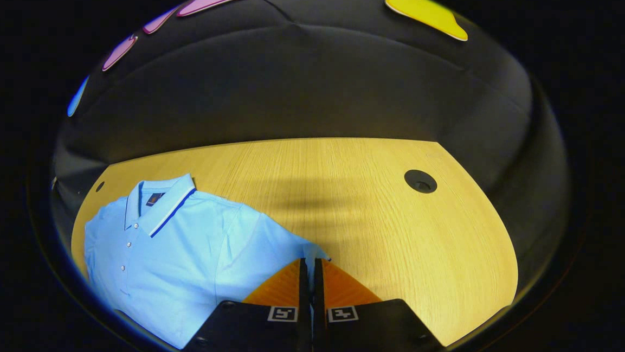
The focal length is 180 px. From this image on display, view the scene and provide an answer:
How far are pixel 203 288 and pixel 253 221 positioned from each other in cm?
10.9

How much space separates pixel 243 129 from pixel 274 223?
20.3 centimetres

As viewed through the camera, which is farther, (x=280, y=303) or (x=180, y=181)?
(x=180, y=181)

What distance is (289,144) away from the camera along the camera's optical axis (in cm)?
30.3

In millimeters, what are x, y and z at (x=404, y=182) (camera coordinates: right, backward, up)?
(132, -225, -9)

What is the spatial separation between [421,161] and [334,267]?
0.251 meters

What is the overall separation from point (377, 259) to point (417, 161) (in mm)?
204

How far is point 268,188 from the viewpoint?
0.226 m

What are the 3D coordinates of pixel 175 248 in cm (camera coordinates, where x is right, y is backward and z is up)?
(-16.8, -14.6, -9.9)

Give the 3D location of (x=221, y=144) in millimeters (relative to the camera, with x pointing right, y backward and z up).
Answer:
(-179, -307, 74)

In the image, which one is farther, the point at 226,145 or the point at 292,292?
the point at 226,145

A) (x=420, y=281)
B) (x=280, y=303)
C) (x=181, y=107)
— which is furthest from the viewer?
(x=181, y=107)

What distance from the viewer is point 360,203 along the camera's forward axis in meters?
0.202

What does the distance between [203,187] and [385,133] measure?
331 mm

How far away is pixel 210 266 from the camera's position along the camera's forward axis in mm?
138

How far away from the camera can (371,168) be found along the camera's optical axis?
0.820 ft

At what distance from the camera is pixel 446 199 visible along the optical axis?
195mm

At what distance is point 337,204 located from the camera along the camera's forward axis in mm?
203

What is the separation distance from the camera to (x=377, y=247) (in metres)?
0.156

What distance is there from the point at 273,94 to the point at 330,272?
25.7 centimetres

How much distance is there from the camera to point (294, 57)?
0.178 metres

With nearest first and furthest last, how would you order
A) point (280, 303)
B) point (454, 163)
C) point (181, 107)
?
point (280, 303) < point (181, 107) < point (454, 163)

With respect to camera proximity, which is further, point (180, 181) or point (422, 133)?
point (422, 133)
